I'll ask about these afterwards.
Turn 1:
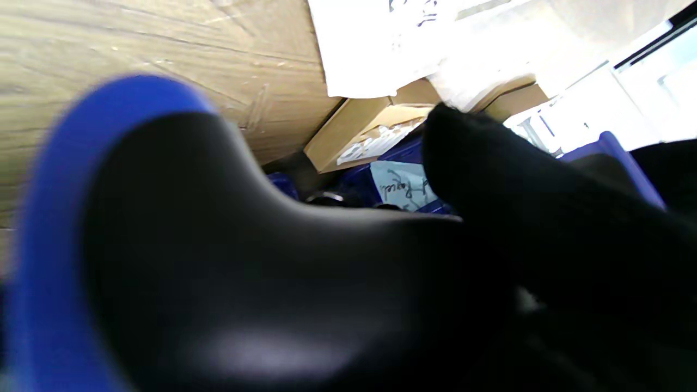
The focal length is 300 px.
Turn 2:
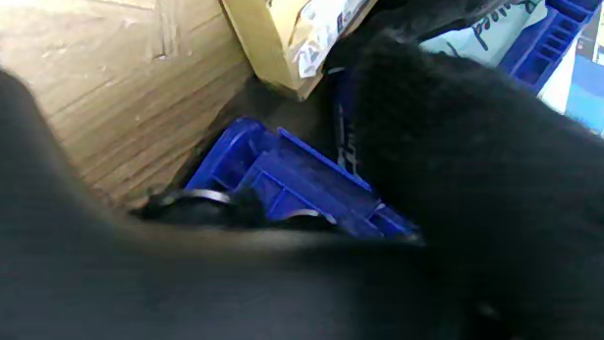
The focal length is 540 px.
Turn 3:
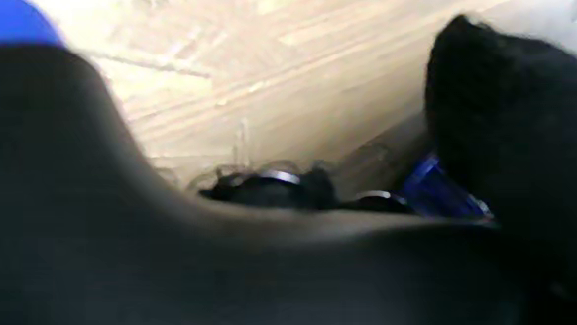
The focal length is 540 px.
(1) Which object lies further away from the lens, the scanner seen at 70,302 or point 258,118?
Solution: point 258,118
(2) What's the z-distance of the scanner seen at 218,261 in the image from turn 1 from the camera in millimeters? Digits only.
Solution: 52
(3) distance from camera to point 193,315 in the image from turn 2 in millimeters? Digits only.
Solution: 50
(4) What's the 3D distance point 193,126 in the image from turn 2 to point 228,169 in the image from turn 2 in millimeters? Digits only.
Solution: 33
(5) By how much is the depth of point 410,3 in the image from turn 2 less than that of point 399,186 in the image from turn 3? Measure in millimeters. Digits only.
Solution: 169
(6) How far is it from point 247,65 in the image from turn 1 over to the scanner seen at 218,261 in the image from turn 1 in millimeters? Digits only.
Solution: 144
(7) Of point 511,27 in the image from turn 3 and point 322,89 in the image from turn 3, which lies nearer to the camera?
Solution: point 322,89 in the image from turn 3
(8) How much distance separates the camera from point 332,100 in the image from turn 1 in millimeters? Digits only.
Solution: 246
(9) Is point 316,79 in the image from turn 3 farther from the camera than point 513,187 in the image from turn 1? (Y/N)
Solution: Y
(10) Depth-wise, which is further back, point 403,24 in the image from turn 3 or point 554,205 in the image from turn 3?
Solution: point 403,24 in the image from turn 3
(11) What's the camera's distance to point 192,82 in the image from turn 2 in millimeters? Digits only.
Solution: 272
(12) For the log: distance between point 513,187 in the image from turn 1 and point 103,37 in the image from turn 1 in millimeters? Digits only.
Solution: 151
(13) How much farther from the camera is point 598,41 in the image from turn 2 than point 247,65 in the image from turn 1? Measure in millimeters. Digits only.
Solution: 823
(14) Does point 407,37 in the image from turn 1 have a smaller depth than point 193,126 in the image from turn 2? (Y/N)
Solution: Y
